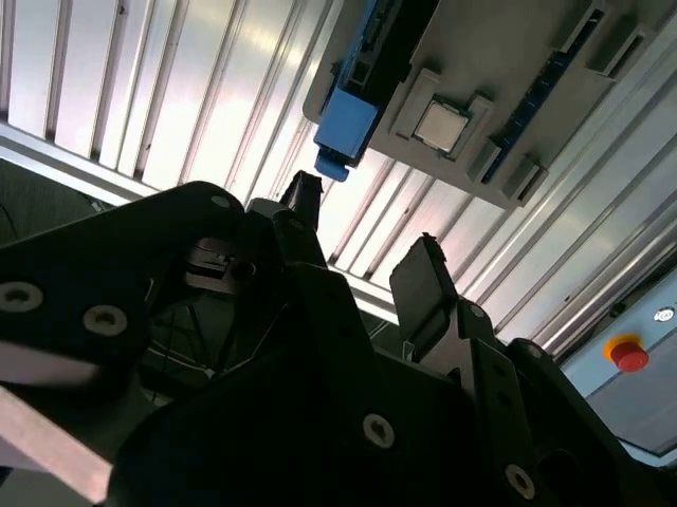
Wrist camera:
Guess how far point x=655, y=258 is from the lens. No need to be exact. Write numbers in words. Forty centimetres
Find the distance between point x=323, y=259 and the camera. No need to be exact. Write numbers in words. Ten centimetres
how far away is point x=664, y=89 from the camera in this shot
No need to be exact. Write numbers in words. Thirty-two centimetres
Next: point x=396, y=368 or point x=635, y=233, which is closer to the camera? Point x=396, y=368
Quick check: how far is point x=396, y=368 from point x=625, y=463? No need to be exact. Write numbers in words. Five centimetres
If I'm looking through this camera, how far away is point x=625, y=463? No need to be exact. Write numbers in words. Nine centimetres
need distance point x=323, y=259 to point x=530, y=134
No need to be exact. Write numbers in words. Thirty centimetres
In this picture, how far from the camera is point x=530, y=134? No need to be exact. Write numbers in words. Thirty-four centimetres
